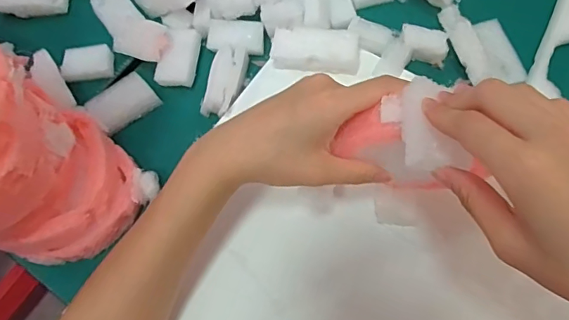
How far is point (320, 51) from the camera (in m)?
0.40
